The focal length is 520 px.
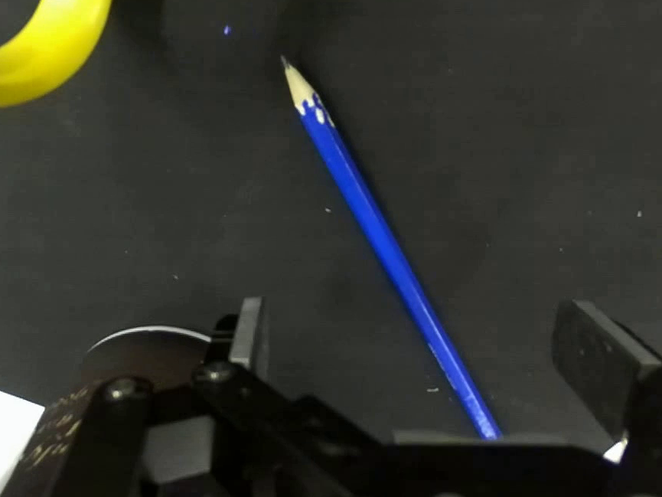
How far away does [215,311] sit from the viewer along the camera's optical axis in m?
0.193

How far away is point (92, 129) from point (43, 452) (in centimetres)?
9.9

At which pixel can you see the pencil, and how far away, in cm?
(391, 246), 17.5 cm

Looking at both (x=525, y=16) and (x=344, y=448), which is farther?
(x=525, y=16)

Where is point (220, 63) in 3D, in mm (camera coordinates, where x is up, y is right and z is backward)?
(55, -33, -154)

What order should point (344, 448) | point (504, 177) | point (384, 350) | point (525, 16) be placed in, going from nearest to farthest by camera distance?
point (344, 448) → point (525, 16) → point (504, 177) → point (384, 350)

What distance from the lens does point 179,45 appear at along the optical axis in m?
0.152

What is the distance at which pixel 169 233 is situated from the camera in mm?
179

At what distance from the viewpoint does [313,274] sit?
185 mm

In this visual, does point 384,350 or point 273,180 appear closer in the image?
point 273,180

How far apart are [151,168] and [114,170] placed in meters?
0.013

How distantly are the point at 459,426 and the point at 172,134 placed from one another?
15.7 centimetres

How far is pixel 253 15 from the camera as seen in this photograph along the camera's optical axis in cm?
14.8

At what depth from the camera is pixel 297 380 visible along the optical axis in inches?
8.12

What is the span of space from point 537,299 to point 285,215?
0.092 m

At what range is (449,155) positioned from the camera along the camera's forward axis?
16.4cm

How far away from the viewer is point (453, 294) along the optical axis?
186mm

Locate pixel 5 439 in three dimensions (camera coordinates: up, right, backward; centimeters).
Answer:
(-8.6, -14.7, -23.0)
